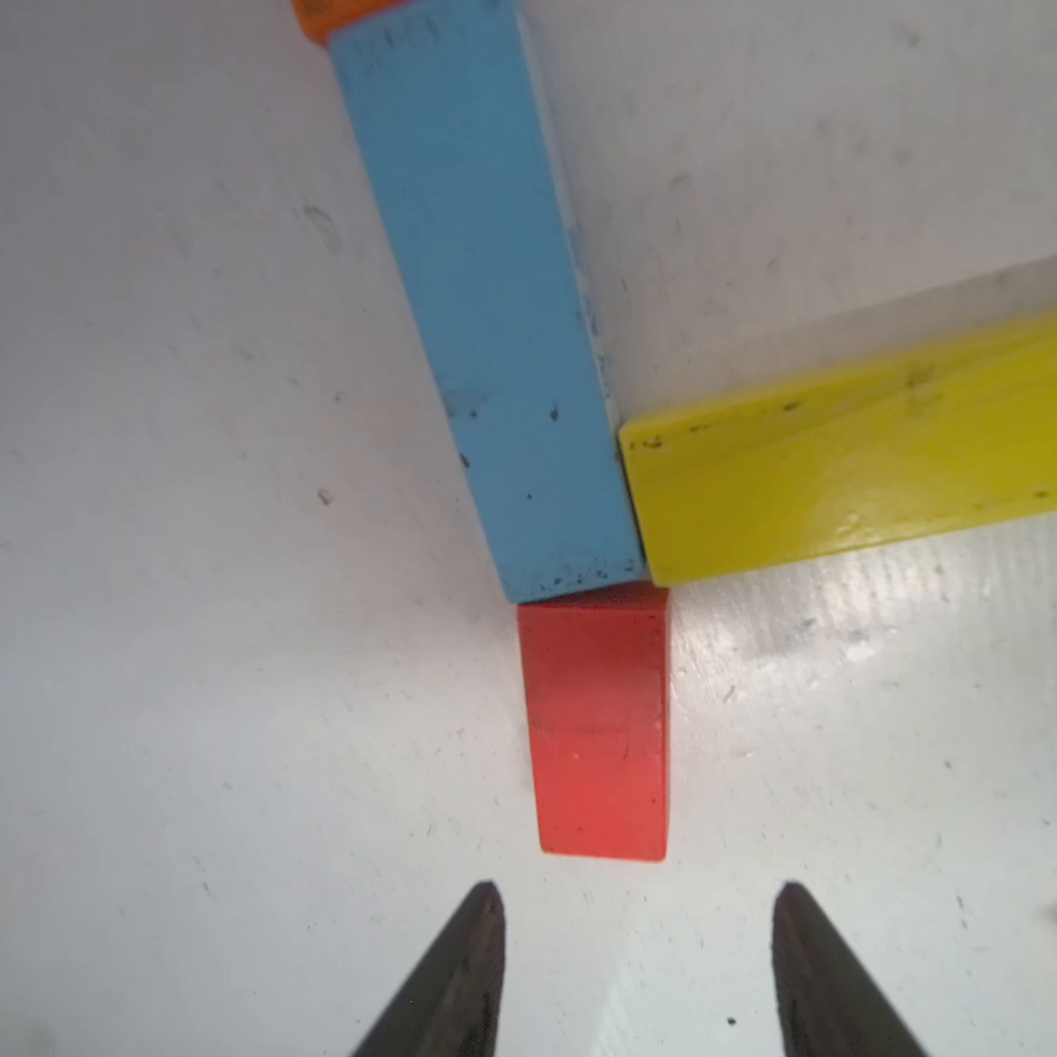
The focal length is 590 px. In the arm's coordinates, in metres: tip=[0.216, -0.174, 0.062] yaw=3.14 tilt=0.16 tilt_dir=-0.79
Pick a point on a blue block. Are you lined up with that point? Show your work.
Blue block: at (433, 63)
Spot straight below the gripper: (622, 769)
Error right in the picture ≈ -0.026 m
Error up in the picture ≈ 0.113 m
Picture right, in the arm's axes = (cos(yaw), sin(yaw)) = (cos(3.14), sin(3.14)) = (-1.000, 0.002)
Picture up, in the arm's axes = (-sin(yaw), cos(yaw)) = (-0.002, -1.000)
Move = error right × picture right + error up × picture up = -0.026 × (-1.000, 0.002) + 0.113 × (-0.002, -1.000) = (0.026, -0.113) m
New position = tip + move = (0.216, -0.174) + (0.026, -0.113) = (0.242, -0.287) m
Length of the move = √(0.026² + (-0.113)²) = 0.116 m
Lined up (within 0.02 m)? 0.116 ≥ 0.02, so no
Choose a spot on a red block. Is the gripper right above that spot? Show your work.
Red block: at (592, 640)
Spot straight below the gripper: (622, 769)
Error right in the picture ≈ -0.006 m
Error up in the picture ≈ 0.028 m
Picture right, in the arm's axes = (cos(yaw), sin(yaw)) = (cos(3.14), sin(3.14)) = (-1.000, 0.002)
Picture up, in the arm's axes = (-sin(yaw), cos(yaw)) = (-0.002, -1.000)
Move = error right × picture right + error up × picture up = -0.006 × (-1.000, 0.002) + 0.028 × (-0.002, -1.000) = (0.006, -0.028) m
New position = tip + move = (0.216, -0.174) + (0.006, -0.028) = (0.222, -0.202) m
Length of the move = √(0.006² + (-0.028)²) = 0.029 m
Lined up (within 0.02 m)? 0.029 ≥ 0.02, so no
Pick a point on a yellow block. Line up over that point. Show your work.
Yellow block: at (1032, 416)
Spot straight below the gripper: (622, 769)
Error right in the picture ≈ 0.063 m
Error up in the picture ≈ 0.069 m
Picture right, in the arm's axes = (cos(yaw), sin(yaw)) = (cos(3.14), sin(3.14)) = (-1.000, 0.002)
Picture up, in the arm's axes = (-sin(yaw), cos(yaw)) = (-0.002, -1.000)
Move = error right × picture right + error up × picture up = 0.063 × (-1.000, 0.002) + 0.069 × (-0.002, -1.000) = (-0.063, -0.069) m
New position = tip + move = (0.216, -0.174) + (-0.063, -0.069) = (0.153, -0.243) m
Length of the move = √((-0.063)² + (-0.069)²) = 0.093 m
Lined up before moving (within 0.02 m)? 0.093 ≥ 0.02, so no
